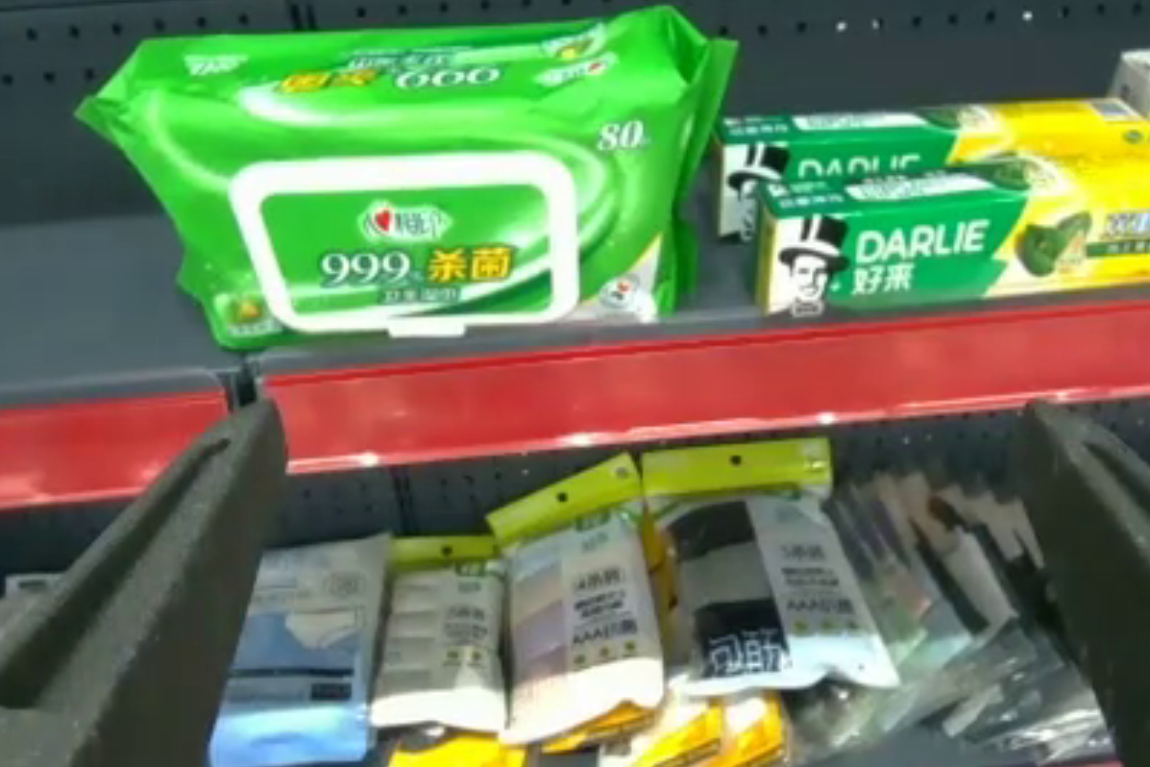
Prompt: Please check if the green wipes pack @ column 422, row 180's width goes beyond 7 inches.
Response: no

